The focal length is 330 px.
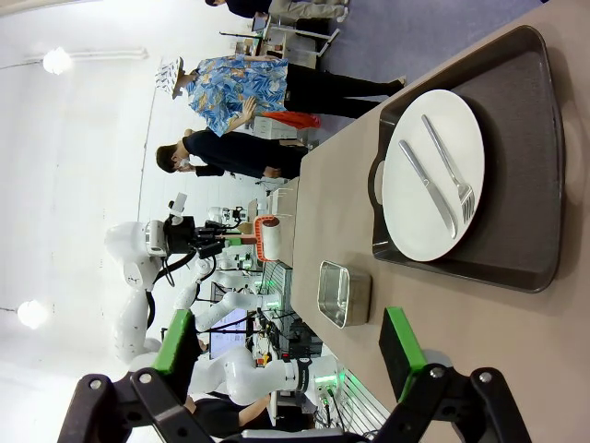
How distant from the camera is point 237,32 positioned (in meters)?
3.89

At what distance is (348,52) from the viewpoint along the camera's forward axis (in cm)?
301.9

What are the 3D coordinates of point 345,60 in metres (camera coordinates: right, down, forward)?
(0.495, -1.698, 3.096)

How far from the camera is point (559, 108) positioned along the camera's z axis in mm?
250

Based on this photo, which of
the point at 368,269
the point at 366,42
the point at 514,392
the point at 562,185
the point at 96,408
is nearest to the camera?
the point at 96,408

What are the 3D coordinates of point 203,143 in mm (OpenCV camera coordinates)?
(-629, -566, 2151)

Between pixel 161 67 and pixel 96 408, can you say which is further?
pixel 161 67

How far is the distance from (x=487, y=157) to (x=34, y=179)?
188.45 inches

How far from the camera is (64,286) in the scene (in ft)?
11.73

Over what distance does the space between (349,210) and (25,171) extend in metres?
4.55

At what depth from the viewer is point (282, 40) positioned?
3.59 metres

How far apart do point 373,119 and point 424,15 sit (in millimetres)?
1666

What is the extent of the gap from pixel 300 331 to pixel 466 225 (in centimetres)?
228.1

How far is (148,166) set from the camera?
12.651 ft

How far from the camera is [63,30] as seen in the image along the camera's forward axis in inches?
126.01

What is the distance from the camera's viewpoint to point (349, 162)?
829mm

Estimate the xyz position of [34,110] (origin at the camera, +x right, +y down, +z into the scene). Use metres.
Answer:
(-3.554, -1.588, 3.334)

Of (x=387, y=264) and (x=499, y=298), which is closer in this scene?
(x=499, y=298)

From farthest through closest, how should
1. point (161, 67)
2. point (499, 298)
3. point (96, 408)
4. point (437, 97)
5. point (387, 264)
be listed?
point (161, 67), point (387, 264), point (437, 97), point (499, 298), point (96, 408)

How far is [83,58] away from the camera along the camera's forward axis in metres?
3.49

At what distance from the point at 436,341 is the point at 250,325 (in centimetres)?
263.7

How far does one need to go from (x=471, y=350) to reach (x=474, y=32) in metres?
1.64

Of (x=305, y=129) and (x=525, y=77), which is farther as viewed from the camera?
(x=305, y=129)
